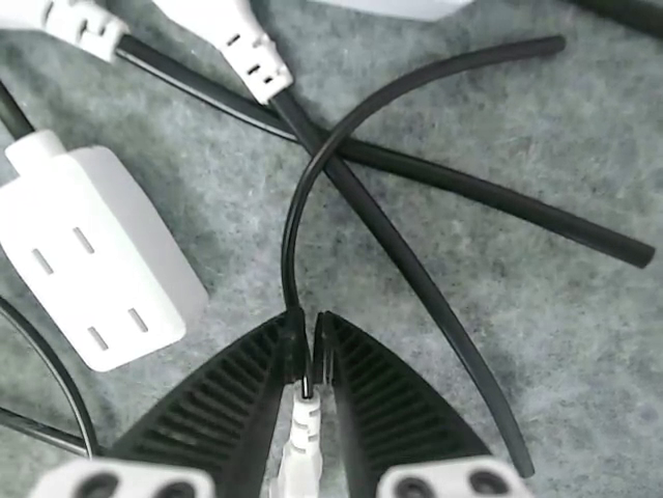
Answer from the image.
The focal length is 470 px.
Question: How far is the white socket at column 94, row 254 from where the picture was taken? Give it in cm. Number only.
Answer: 10.9

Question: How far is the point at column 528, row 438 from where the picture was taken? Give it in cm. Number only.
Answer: 14.1

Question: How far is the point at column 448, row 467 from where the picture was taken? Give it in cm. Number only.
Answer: 7.6

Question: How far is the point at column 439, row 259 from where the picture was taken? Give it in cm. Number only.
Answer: 12.5

